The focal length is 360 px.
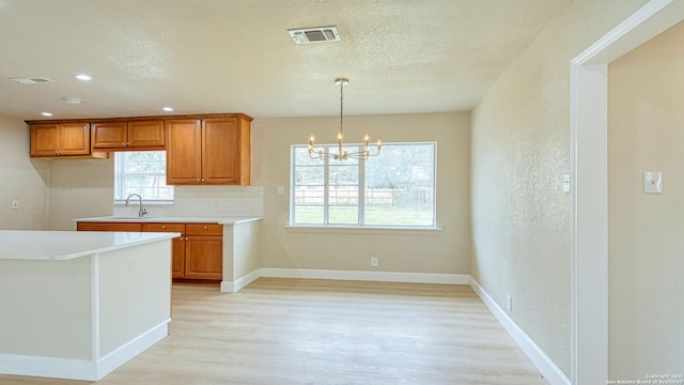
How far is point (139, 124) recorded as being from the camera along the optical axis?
16.8 feet

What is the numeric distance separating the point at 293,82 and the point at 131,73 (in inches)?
57.3

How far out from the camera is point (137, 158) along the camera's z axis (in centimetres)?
551

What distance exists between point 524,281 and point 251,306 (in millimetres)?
2695

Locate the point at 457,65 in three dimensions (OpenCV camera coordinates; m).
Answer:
(0.99, -1.08, 3.08)

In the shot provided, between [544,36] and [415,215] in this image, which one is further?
[415,215]

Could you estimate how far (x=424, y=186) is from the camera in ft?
16.6

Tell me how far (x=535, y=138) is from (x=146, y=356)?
328 cm

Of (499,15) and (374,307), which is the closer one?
(499,15)

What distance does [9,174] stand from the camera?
506 centimetres

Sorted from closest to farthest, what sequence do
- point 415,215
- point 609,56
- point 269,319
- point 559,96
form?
point 609,56 < point 559,96 < point 269,319 < point 415,215

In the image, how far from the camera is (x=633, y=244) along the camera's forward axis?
1.96m

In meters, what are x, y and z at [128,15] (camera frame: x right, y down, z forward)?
(-1.30, -1.08, 2.20)

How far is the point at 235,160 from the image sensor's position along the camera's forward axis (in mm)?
4926

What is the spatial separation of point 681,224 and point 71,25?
3809 mm

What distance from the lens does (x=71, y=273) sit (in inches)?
93.7

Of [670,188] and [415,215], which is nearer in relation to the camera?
[670,188]

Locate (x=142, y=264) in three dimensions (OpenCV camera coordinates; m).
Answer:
(-1.58, 0.57, 2.86)

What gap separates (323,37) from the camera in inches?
98.1

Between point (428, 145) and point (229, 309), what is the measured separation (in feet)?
10.8

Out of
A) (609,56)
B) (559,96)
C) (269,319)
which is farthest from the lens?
(269,319)

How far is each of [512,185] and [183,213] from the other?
4.46 meters

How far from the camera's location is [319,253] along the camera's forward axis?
5.15 meters
